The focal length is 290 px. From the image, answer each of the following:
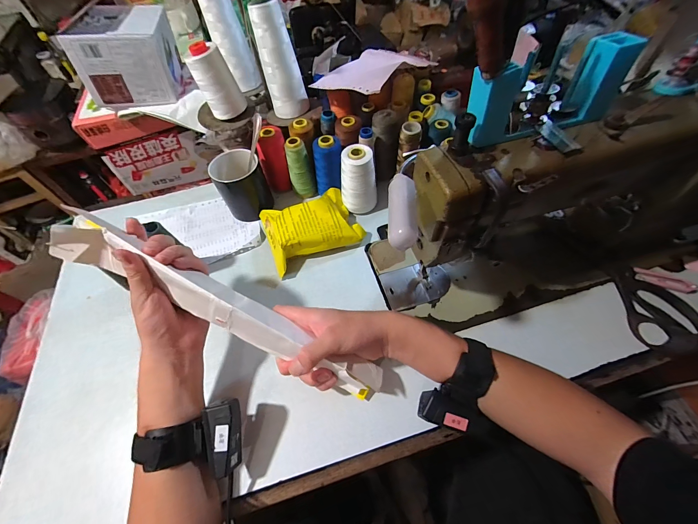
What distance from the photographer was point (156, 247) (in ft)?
0.959

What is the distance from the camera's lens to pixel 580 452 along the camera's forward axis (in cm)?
28.2

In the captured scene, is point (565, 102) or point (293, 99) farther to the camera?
point (293, 99)

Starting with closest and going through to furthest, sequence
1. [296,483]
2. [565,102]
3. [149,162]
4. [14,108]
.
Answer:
[565,102]
[296,483]
[149,162]
[14,108]

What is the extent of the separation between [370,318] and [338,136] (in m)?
0.337

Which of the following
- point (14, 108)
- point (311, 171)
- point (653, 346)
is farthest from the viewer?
point (14, 108)

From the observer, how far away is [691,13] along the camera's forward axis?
445mm

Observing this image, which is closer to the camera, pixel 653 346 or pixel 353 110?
pixel 653 346

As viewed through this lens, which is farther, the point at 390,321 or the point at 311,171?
the point at 311,171

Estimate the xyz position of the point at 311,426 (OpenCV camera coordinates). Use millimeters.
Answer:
(-44, 196, 349)

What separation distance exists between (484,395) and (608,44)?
0.333 m

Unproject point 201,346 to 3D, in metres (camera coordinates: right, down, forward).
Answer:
(-0.168, 0.096, 0.334)

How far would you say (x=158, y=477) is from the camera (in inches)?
10.74

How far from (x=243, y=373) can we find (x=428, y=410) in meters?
0.237

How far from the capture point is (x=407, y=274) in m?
0.457

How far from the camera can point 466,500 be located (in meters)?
0.506

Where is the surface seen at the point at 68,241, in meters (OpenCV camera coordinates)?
(-0.265, -0.019, 0.278)

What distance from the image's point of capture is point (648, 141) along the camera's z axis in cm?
27.8

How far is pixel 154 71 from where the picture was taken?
0.652 metres

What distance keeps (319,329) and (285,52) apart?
46.2 centimetres

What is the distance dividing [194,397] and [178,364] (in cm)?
3.9

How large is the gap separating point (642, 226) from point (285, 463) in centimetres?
53.3

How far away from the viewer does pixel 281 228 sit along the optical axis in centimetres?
45.8
